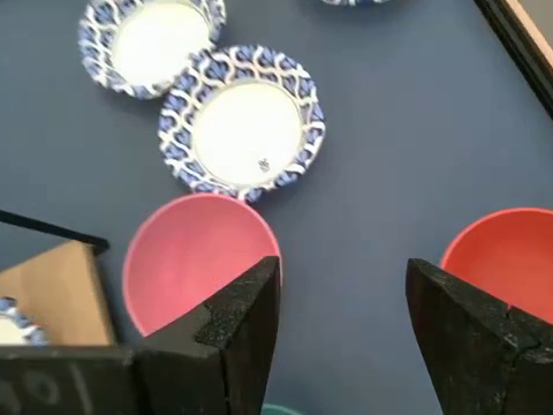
Which of the pink bowl @ (184, 259) or the red bowl @ (542, 271) is the shorter distance from the camera? Reply in plain English.
=> The nearer one is the red bowl.
Who's farther from the camera here, the shelf @ (46, 289) or the spot at pixel (413, 292)? Reply in plain English.
=> That would be the shelf @ (46, 289).
Compared with the spot at pixel (114, 37), is the spot at pixel (346, 377) closer to the camera?
=> yes
Work out how far the spot at pixel (293, 300) is from the camera's viewpoint. [centimeters] Reply in plain English.
=> Looks like 40.1 cm.
Which is nearer in depth, the spot at pixel (212, 97) or the spot at pixel (336, 297)? Reply in plain English.
=> The spot at pixel (336, 297).
